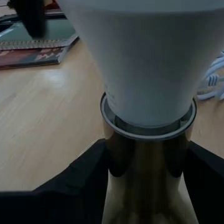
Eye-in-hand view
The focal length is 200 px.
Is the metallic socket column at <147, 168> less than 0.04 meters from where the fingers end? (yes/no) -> Yes.
